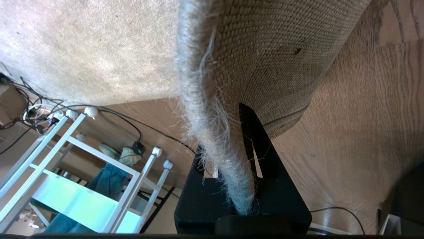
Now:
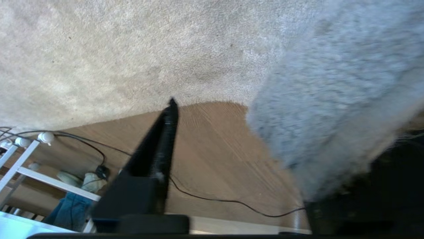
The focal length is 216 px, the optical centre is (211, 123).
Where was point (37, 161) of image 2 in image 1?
[83, 132]
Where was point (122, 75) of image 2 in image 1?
[163, 56]
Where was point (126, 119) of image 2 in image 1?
[163, 99]
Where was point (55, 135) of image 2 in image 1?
[99, 110]
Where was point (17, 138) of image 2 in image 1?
[67, 110]
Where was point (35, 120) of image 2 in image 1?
[83, 95]
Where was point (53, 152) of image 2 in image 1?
[96, 125]
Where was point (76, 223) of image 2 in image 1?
[113, 192]
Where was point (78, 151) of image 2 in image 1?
[117, 126]
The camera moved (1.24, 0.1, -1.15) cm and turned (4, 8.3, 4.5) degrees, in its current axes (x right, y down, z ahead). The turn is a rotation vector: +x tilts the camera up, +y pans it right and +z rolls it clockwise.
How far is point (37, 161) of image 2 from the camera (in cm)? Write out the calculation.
Same point in image 1: (83, 132)
Lens distortion: small
Without the rotation = (83, 132) rotated by (-4, -8.3, -4.5) degrees = (37, 161)
Shift in x = 37 − 37 = 0 px, too small to triangulate
Estimated depth ≈ 121.1 cm
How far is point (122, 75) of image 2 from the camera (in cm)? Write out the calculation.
Same point in image 1: (163, 56)
Lens distortion: small
Without the rotation = (163, 56) rotated by (-4, -8.3, -4.5) degrees = (125, 75)
Shift in x = 125 − 122 = 3 px, too small to triangulate
Estimated depth ≈ 44.6 cm
